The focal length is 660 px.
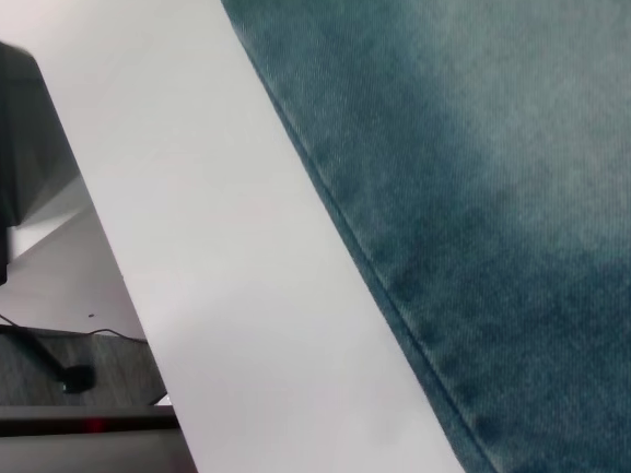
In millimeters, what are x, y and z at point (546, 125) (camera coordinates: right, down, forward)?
(77, -37, 222)

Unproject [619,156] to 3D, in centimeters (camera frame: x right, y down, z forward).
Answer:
(9.5, -2.5, 20.8)

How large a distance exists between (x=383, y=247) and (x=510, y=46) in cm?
8.4

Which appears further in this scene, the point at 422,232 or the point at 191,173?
the point at 191,173

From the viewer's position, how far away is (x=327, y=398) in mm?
248

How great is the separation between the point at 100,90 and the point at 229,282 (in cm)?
14.5

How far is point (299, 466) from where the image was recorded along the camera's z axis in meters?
0.249

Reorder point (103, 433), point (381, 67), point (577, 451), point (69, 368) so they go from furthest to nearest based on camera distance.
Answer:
point (69, 368) → point (103, 433) → point (381, 67) → point (577, 451)

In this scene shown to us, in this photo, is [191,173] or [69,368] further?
[69,368]

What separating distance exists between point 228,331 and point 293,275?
0.039 meters

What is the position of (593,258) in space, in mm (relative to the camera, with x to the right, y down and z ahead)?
(86, 7, 206)

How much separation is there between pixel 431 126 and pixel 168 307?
14.2 cm

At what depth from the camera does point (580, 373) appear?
7.92 inches

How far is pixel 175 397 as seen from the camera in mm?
286

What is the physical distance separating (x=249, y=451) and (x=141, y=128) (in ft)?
0.550

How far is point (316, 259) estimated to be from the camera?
262mm

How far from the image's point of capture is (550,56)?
226 millimetres

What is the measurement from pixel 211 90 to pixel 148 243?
7.8cm

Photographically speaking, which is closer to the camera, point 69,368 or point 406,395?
point 406,395

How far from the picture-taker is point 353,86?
0.868 feet

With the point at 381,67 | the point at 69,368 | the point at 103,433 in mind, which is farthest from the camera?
the point at 69,368

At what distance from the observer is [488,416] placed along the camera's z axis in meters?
0.213

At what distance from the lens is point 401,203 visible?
243mm
